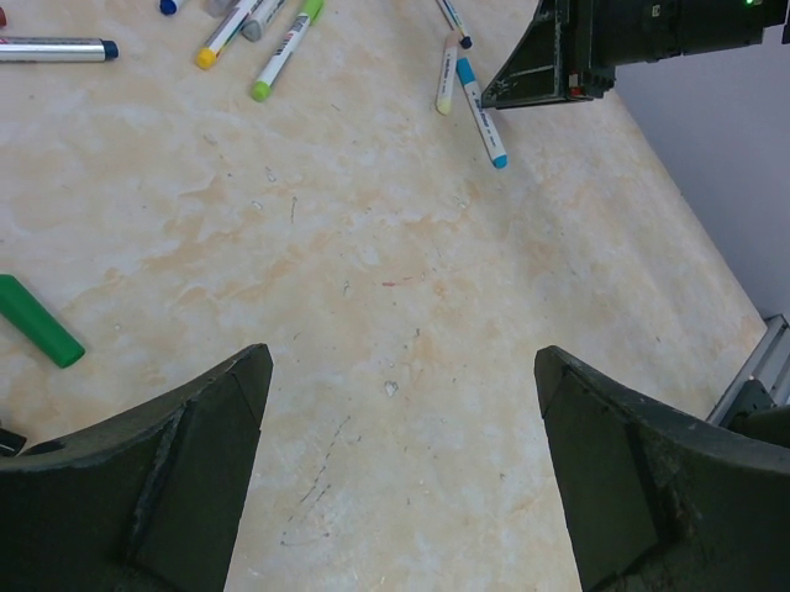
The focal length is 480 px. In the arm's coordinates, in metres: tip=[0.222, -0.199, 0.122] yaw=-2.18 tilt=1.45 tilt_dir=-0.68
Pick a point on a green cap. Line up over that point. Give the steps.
Green cap: pixel (20, 307)
Going straight down, the gripper lands at: (287, 443)
Offset right in the image ≈ -0.117 m
Offset up in the image ≈ 0.030 m
Image right, in the arm's axes = (cos(yaw), sin(yaw)) = (cos(-2.18), sin(-2.18)) = (-0.572, -0.820)
Image up, in the arm's axes = (-sin(yaw), cos(yaw)) = (0.820, -0.572)
Move = offset right * image right + offset up * image up = -0.117 * (-0.572, -0.820) + 0.030 * (0.820, -0.572) = (0.092, 0.079) m
New position = tip + move = (0.222, -0.199) + (0.092, 0.079) = (0.314, -0.120) m
Length of the move = sqrt(0.092^2 + 0.079^2) = 0.121 m
Lined up already (within 0.02 m)? 0.121 >= 0.02, so no
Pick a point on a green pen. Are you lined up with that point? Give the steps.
Green pen: pixel (273, 64)
Going straight down, the gripper lands at: (287, 443)
Offset right in the image ≈ -0.050 m
Offset up in the image ≈ 0.234 m
Image right, in the arm's axes = (cos(yaw), sin(yaw)) = (cos(-2.18), sin(-2.18)) = (-0.572, -0.820)
Image up, in the arm's axes = (-sin(yaw), cos(yaw)) = (0.820, -0.572)
Move = offset right * image right + offset up * image up = -0.050 * (-0.572, -0.820) + 0.234 * (0.820, -0.572) = (0.220, -0.093) m
New position = tip + move = (0.222, -0.199) + (0.220, -0.093) = (0.442, -0.292) m
Length of the move = sqrt(0.220^2 + (-0.093)^2) = 0.239 m
Lined up (within 0.02 m)? 0.239 >= 0.02, so no
